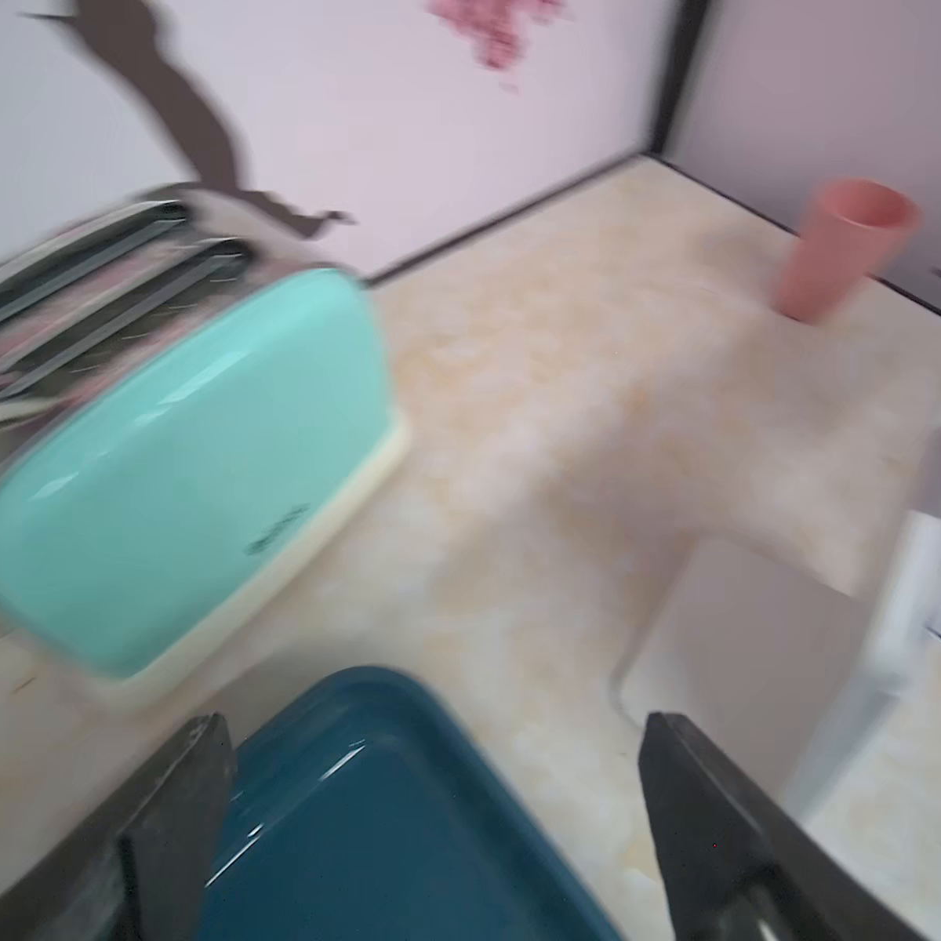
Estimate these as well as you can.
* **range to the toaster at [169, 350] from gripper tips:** 223 mm
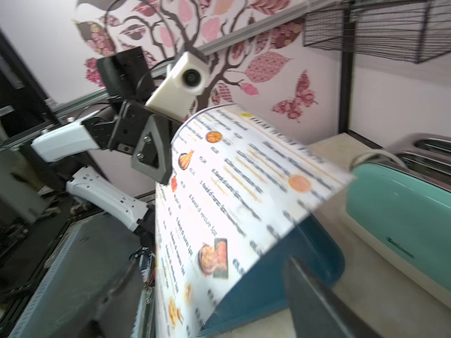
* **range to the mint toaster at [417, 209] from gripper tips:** 392 mm
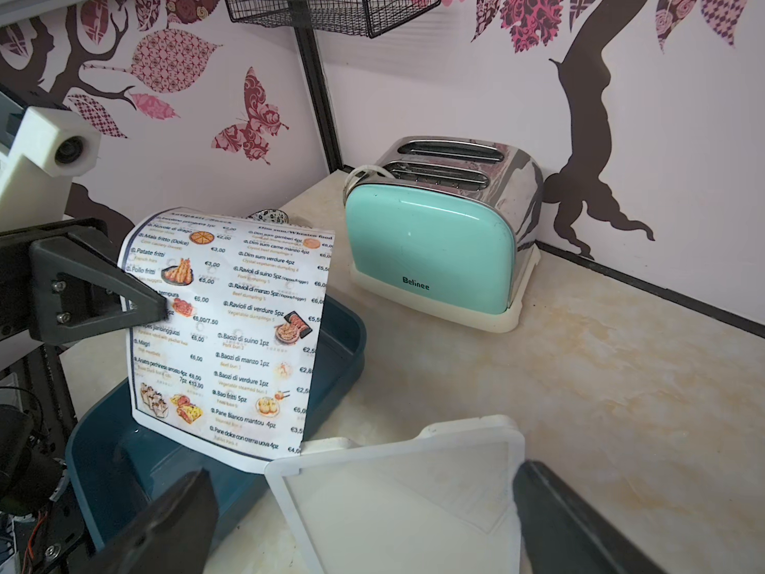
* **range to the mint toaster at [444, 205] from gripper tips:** 365 mm
